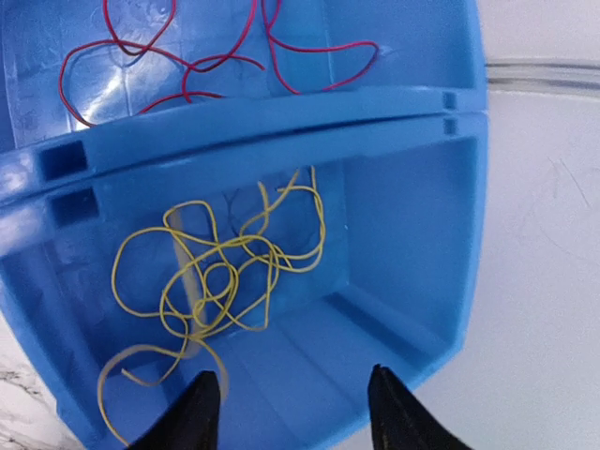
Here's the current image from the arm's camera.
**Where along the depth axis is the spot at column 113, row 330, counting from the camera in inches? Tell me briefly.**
Close to 6.8 inches.

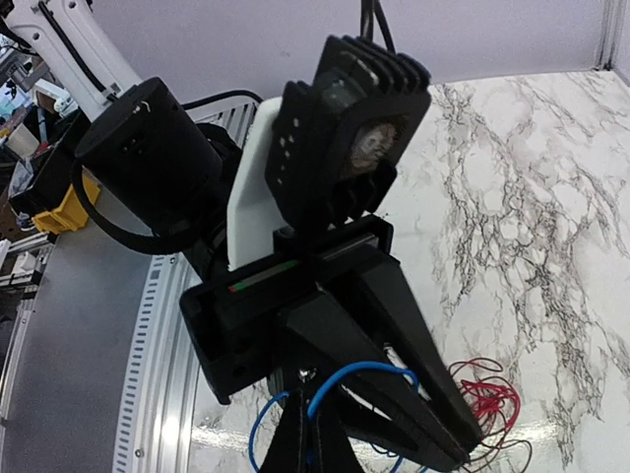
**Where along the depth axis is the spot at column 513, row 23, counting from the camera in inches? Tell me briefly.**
Close to 17.0 inches.

